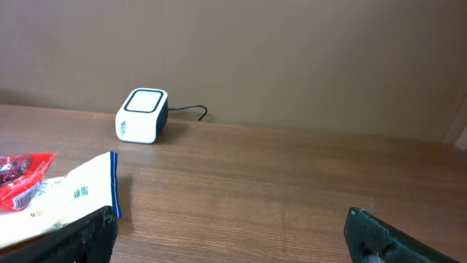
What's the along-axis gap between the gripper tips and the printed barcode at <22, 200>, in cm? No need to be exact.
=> 14 centimetres
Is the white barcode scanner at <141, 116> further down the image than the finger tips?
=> No
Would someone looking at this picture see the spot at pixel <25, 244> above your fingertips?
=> No
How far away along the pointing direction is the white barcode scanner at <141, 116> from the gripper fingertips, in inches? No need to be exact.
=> 15 inches
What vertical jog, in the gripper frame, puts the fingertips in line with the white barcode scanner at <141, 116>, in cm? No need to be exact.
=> Down: 11 centimetres
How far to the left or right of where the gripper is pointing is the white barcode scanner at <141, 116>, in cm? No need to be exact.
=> Left: 19 centimetres
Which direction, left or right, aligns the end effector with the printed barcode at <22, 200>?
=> Left
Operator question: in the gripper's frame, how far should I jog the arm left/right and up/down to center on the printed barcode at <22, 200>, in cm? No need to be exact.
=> Left: 25 centimetres and down: 12 centimetres
